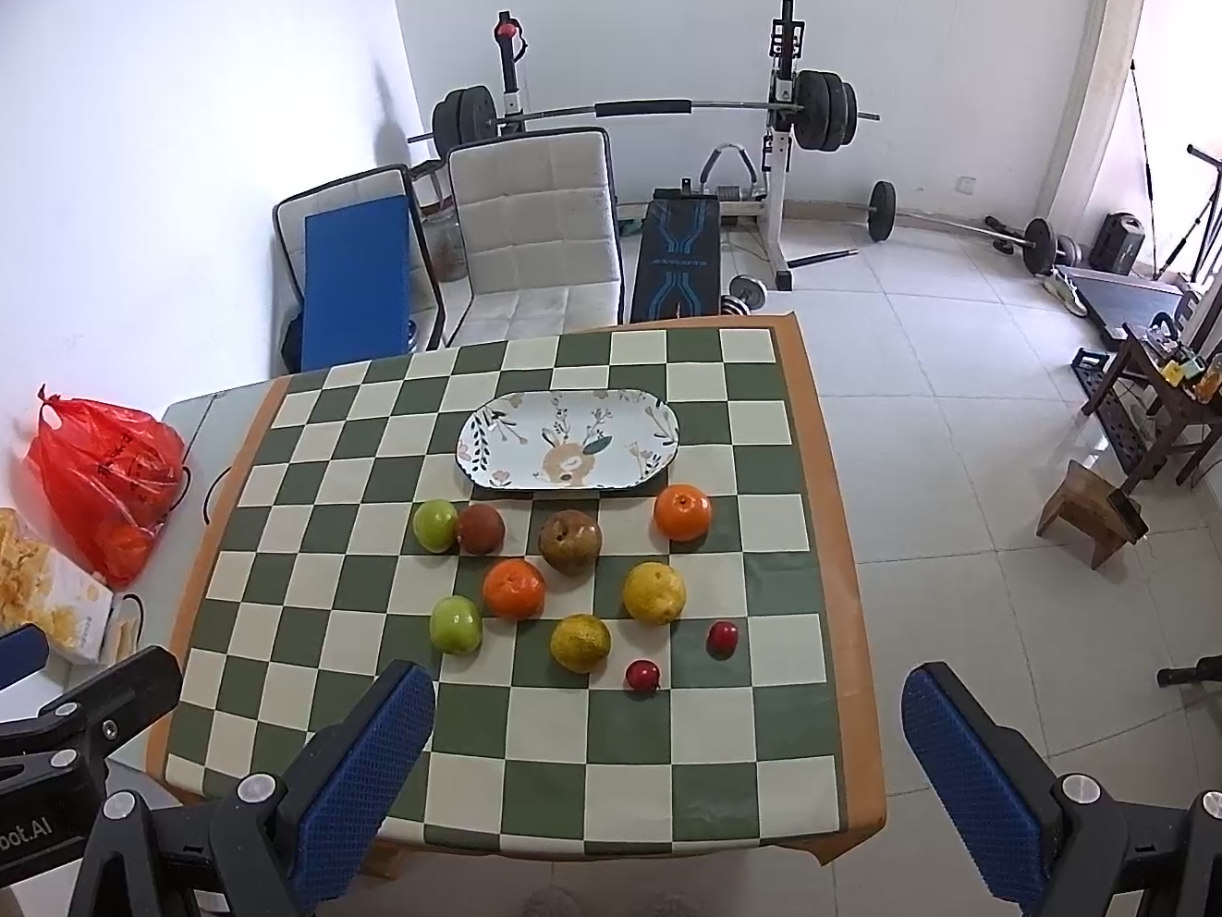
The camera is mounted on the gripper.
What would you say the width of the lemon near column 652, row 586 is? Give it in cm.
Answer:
6.1
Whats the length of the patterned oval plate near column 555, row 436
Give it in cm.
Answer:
27.3
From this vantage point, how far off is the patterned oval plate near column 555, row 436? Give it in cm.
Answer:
69.7
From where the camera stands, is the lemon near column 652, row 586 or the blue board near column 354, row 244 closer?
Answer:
lemon
